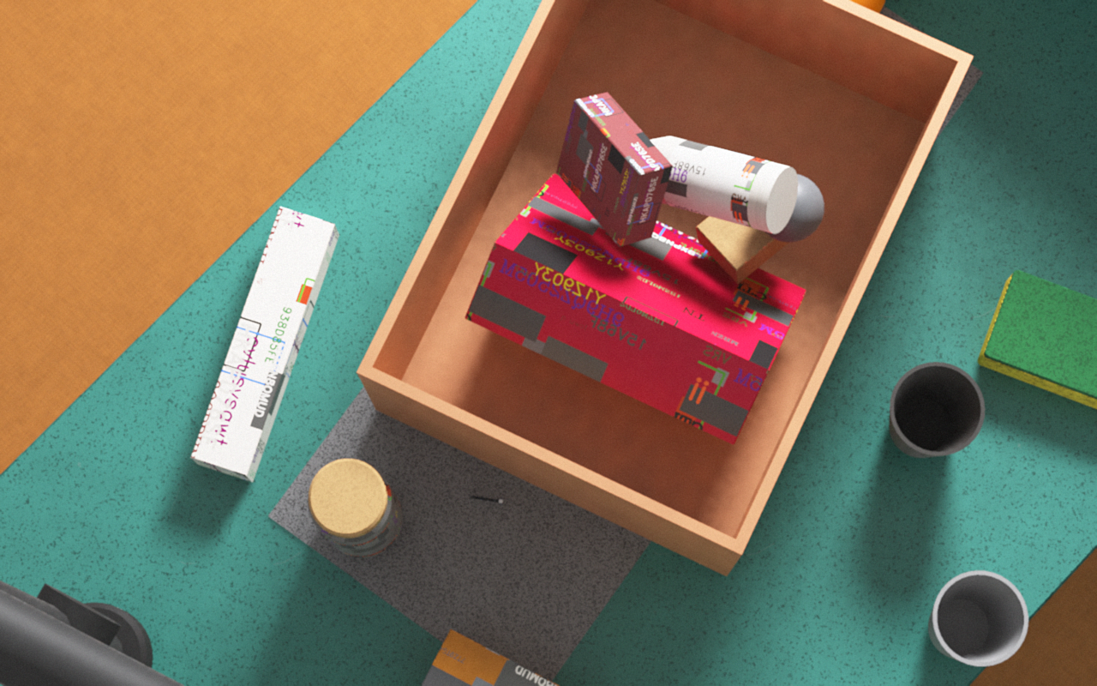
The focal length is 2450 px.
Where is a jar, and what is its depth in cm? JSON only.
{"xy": [355, 508], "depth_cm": 174.2}
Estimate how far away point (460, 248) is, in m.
1.886
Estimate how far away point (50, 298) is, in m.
2.718
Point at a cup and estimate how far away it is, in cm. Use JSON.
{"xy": [979, 619], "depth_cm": 186.2}
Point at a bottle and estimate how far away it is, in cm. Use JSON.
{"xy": [728, 185], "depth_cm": 173.3}
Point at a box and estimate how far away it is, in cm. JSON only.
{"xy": [635, 311], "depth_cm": 173.4}
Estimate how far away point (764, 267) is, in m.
1.913
